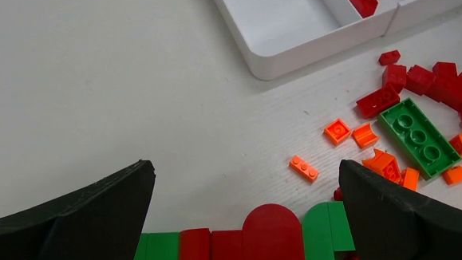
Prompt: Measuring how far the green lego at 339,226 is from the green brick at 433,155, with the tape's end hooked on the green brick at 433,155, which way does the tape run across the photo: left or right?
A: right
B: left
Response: B

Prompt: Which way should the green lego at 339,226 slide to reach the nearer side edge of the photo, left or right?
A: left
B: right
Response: B

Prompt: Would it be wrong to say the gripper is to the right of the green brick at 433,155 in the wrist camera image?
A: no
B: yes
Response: B

